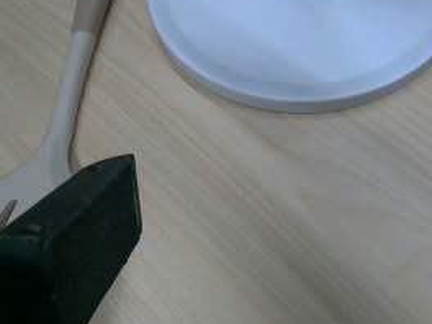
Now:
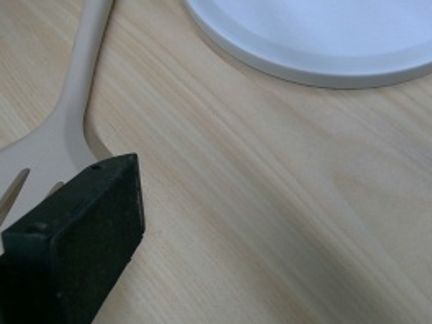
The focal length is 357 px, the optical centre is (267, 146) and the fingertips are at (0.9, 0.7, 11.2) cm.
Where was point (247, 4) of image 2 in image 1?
[219, 40]
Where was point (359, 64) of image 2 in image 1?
[320, 90]
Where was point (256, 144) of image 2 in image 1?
[229, 168]
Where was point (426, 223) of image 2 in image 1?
[388, 233]
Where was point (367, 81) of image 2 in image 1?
[330, 104]
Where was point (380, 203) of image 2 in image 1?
[345, 217]
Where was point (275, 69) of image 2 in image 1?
[245, 98]
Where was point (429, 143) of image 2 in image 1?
[388, 159]
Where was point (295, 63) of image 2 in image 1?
[263, 91]
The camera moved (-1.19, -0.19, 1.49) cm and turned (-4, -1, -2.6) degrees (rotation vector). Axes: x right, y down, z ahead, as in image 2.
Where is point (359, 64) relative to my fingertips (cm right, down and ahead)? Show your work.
Same point in image 1: (320, 90)
Lens distortion: small
Without the rotation = (320, 90) rotated by (4, 1, 2.6) degrees = (330, 67)
Parallax in x = 330 − 359 = -29 px
Pixels from centre = 330 − 267 = 63 px
Depth = (focal length × move right − pixels from centre × move ahead) / parallax = (357 × (-1.19) − 63 × 1.49) / (-29) = (-424.83 − 93.87) / (-29) = -518.7 / (-29) = 17.9 cm
Right of the camera = (x − centre x) × depth / focal length = (359 − 267) × 17.9 / 357 = 4.6 cm
Down from the camera = (y − centre y) × depth / focal length = (64 − 146) × 17.9 / 357 = -4.1 cm
Offset = (right, down, depth) − fingertips = (4.6, -4.1, 17.9) − (0.9, 0.7, 11.2) = (3.7, -4.8, 6.7) cm
Between the fingers? no
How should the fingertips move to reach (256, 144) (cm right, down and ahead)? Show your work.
Same point in image 1: (229, 168)
Lens distortion: small
Without the rotation = (229, 168) rotated by (4, 1, 2.6) degrees = (235, 141)
Parallax in x = 235 − 256 = -21 px
Pixels from centre = 235 − 267 = -32 px
Depth = (focal length × move right − pixels from centre × move ahead) / parallax = (357 × (-1.19) − (-32) × 1.49) / (-21) = (-424.83 − (-47.68)) / (-21) = -377.15 / (-21) = 18.0 cm
Right of the camera = (x − centre x) × depth / focal length = (256 − 267) × 18.0 / 357 = -0.6 cm
Down from the camera = (y − centre y) × depth / focal length = (144 − 146) × 18.0 / 357 = -0.1 cm
Offset = (right, down, depth) − fingertips = (-0.6, -0.1, 18.0) − (0.9, 0.7, 11.2) = (-1.5, -0.8, 6.8) cm
Between the fingers? no
